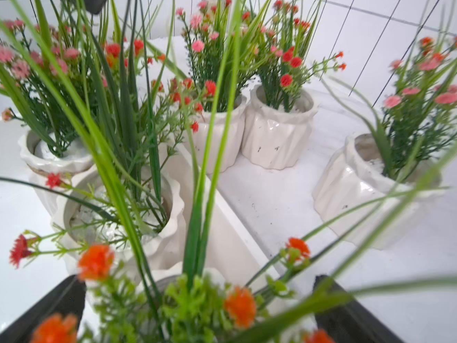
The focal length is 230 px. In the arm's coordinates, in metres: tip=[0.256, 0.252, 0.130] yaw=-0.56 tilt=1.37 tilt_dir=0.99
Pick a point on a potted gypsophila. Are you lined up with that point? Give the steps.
Potted gypsophila: at (389, 156)
Spot straight below the gripper: (199, 287)
Gap right in the image ≈ 0.171 m
Gap up in the image ≈ 0.118 m
Image right, in the arm's axes = (cos(yaw), sin(yaw)) = (cos(-0.56), sin(-0.56)) = (0.847, -0.531)
Image up, in the arm's axes = (-sin(yaw), cos(yaw)) = (0.531, 0.847)
Move = gap right × image right + gap up × image up = 0.171 × (0.847, -0.531) + 0.118 × (0.531, 0.847) = (0.207, 0.009) m
New position = tip + move = (0.256, 0.252) + (0.207, 0.009) = (0.463, 0.261) m
Length of the move = √(0.207² + 0.009²) = 0.207 m
Lined up (within 0.02 m)? 0.207 ≥ 0.02, so no
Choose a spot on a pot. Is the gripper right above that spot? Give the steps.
Pot: at (277, 132)
Spot straight below the gripper: (199, 287)
Gap right in the image ≈ 0.098 m
Gap up in the image ≈ 0.191 m
Image right, in the arm's axes = (cos(yaw), sin(yaw)) = (cos(-0.56), sin(-0.56)) = (0.847, -0.531)
Image up, in the arm's axes = (-sin(yaw), cos(yaw)) = (0.531, 0.847)
Move = gap right × image right + gap up × image up = 0.098 × (0.847, -0.531) + 0.191 × (0.531, 0.847) = (0.184, 0.110) m
New position = tip + move = (0.256, 0.252) + (0.184, 0.110) = (0.440, 0.362) m
Length of the move = √(0.184² + 0.110²) = 0.214 m
Lined up (within 0.02 m)? 0.214 ≥ 0.02, so no
